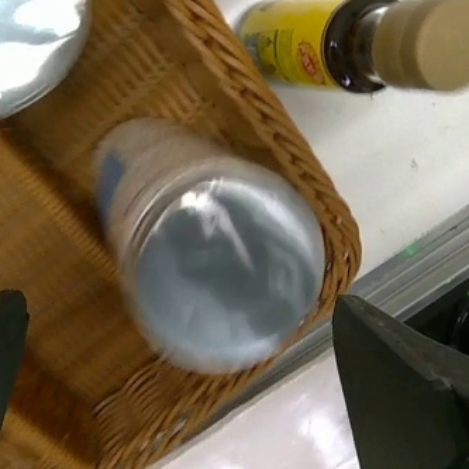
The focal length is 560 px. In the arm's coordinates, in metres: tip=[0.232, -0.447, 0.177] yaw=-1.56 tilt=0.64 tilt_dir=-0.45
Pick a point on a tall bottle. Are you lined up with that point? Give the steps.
Tall bottle: pixel (371, 41)
Going straight down, the gripper lands at: (171, 298)
Offset right in the picture ≈ 0.078 m
Offset up in the picture ≈ 0.069 m
Picture right, in the arm's axes = (cos(yaw), sin(yaw)) = (cos(-1.56), sin(-1.56)) = (0.011, -1.000)
Picture up, in the arm's axes = (-sin(yaw), cos(yaw)) = (1.000, 0.011)
Move = offset right * picture right + offset up * picture up = 0.078 * (0.011, -1.000) + 0.069 * (1.000, 0.011) = (0.070, -0.077) m
Goal = tip + move = (0.232, -0.447) + (0.070, -0.077) = (0.302, -0.524) m
Length of the move = sqrt(0.070^2 + (-0.077)^2) = 0.104 m
Lined up (within 0.02 m)? 0.104 >= 0.02, so no
